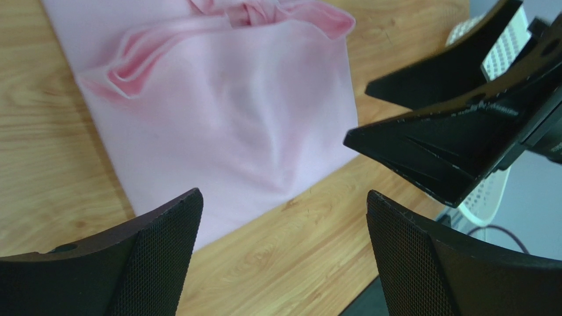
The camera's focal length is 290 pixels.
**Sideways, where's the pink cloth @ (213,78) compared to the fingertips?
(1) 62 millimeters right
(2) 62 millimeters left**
2

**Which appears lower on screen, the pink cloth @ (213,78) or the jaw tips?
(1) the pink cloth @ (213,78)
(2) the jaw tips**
2

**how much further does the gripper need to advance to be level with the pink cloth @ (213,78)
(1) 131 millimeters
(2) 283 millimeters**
1

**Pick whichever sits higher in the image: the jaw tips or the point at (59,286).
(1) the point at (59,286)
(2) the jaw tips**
2

